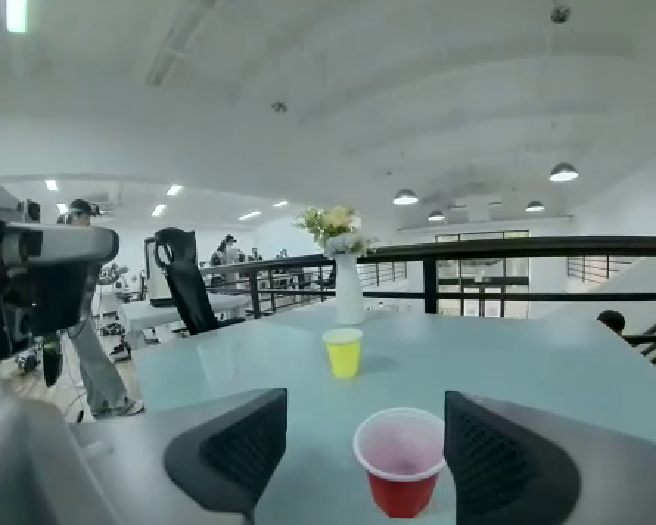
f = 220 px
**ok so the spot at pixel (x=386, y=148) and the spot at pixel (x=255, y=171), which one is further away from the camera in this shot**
The spot at pixel (x=386, y=148).

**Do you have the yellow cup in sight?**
Yes.

